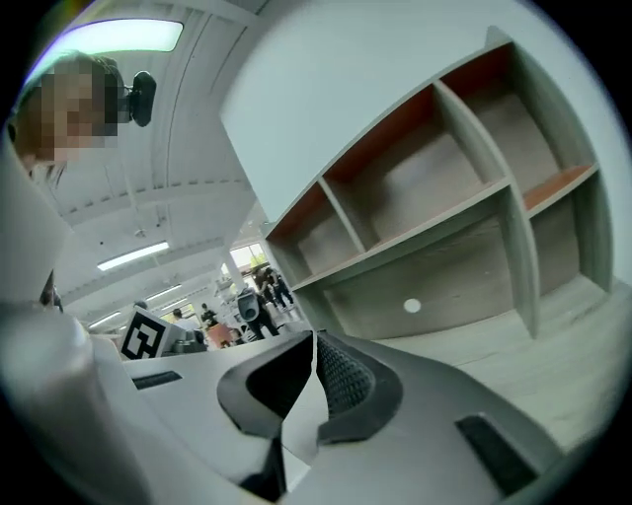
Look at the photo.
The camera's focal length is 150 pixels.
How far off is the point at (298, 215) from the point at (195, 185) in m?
2.27

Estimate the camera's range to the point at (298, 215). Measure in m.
0.48

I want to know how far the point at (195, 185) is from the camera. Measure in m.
1.69

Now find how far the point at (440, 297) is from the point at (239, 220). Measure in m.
3.51

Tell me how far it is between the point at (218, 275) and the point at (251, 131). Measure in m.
3.90

